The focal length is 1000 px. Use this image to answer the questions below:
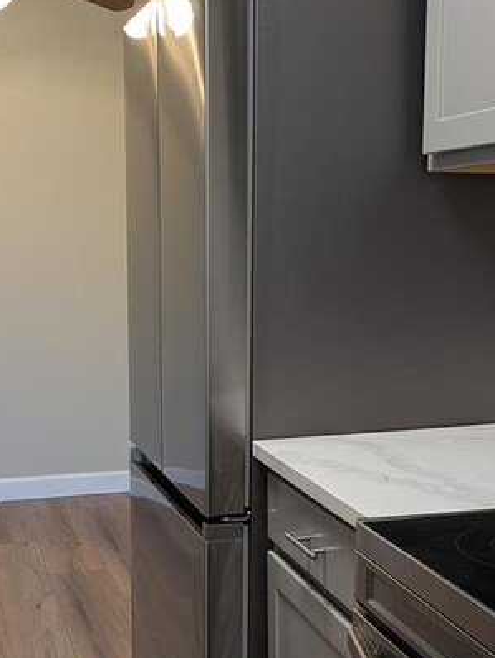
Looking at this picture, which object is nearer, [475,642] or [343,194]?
[475,642]

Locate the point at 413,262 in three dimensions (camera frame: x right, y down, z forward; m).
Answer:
(0.32, -0.13, 1.94)

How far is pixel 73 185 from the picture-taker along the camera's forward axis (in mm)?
4667

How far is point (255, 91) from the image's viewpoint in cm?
181

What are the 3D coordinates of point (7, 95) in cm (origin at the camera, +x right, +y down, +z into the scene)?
(-104, -101, 456)

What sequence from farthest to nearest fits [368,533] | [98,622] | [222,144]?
[98,622]
[222,144]
[368,533]

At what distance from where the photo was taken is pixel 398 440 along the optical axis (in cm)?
187

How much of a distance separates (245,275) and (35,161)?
118 inches

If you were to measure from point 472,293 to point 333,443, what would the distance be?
0.43 m

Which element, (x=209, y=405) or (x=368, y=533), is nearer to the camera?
(x=368, y=533)

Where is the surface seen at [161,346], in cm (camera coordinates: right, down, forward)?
(-19, 4, 220)

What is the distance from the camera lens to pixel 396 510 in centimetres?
138

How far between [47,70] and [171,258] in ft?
9.18

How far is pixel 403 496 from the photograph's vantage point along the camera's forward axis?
1451 millimetres

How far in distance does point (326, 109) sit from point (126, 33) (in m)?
0.72

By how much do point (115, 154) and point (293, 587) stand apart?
3.29 m

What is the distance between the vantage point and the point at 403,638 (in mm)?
1183

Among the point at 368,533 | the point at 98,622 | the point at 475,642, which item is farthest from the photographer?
the point at 98,622

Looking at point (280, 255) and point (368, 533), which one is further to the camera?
point (280, 255)

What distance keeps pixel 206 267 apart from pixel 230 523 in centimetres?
48

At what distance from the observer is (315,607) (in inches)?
62.9

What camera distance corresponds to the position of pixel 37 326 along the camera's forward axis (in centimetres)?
468

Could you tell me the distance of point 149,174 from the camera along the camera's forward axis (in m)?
2.24
